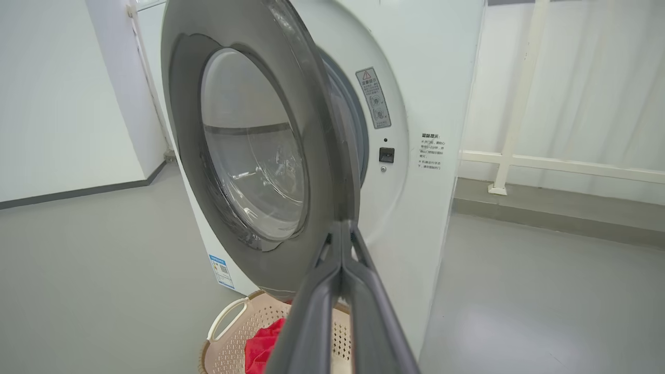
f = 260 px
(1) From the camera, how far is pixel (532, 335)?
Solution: 58.2 centimeters.
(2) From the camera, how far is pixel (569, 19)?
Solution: 81.9 centimeters.
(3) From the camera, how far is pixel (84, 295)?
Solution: 75.3 centimeters.
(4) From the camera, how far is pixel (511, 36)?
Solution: 89.8 centimeters.
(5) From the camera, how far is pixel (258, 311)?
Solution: 55.8 centimeters.
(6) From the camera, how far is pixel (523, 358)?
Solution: 53.0 centimeters.
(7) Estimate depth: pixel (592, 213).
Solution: 100.0 centimeters.
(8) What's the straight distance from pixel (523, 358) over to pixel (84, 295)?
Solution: 120.2 centimeters.
